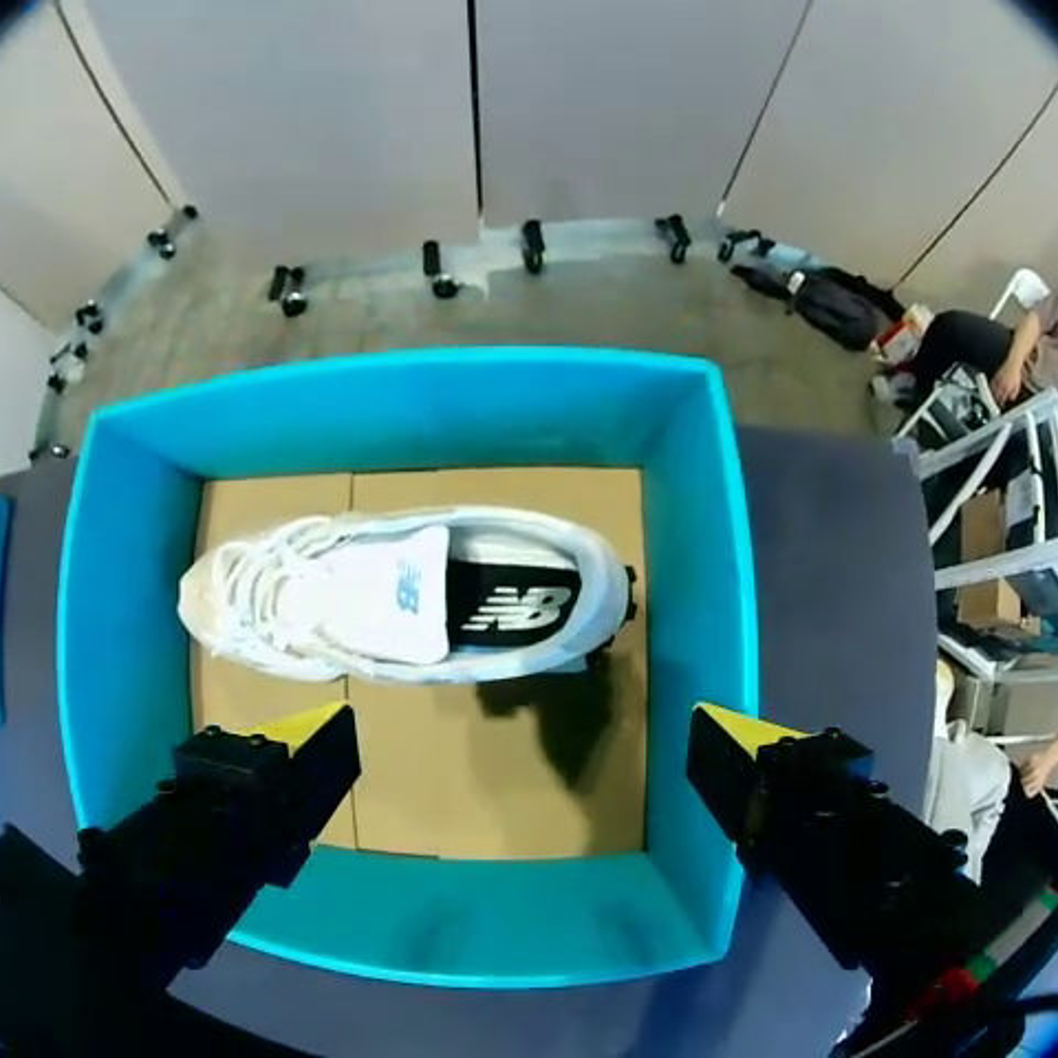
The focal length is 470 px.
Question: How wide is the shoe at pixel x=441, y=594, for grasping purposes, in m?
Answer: I'd say 0.082 m.

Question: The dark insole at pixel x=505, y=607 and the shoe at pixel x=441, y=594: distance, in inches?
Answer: Close to 2.6 in.

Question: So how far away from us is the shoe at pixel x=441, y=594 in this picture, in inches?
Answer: Approximately 8.1 in.

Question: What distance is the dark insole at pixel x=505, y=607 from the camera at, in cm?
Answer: It's 26.3 cm away.

